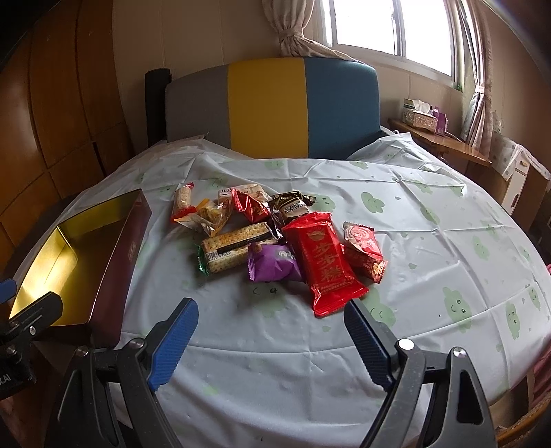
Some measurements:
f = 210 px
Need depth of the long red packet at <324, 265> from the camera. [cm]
~21.6 centimeters.

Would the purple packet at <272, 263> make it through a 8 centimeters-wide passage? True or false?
True.

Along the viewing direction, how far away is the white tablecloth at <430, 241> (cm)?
~26.2 centimeters.

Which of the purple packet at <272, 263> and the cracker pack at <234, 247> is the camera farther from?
The cracker pack.

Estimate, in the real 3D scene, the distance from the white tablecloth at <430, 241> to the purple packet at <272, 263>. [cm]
~25.3 centimeters.

